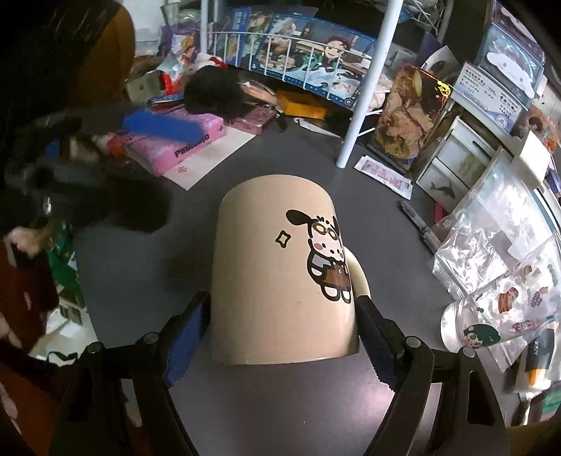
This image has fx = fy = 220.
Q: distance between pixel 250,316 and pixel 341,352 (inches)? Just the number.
1.6
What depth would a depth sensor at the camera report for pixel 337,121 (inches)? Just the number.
12.2
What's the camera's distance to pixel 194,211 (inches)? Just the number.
7.7
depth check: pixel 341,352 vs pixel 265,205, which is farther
pixel 265,205
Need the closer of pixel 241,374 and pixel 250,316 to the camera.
pixel 250,316
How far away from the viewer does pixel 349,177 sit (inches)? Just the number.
9.7
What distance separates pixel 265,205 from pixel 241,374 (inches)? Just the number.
4.6
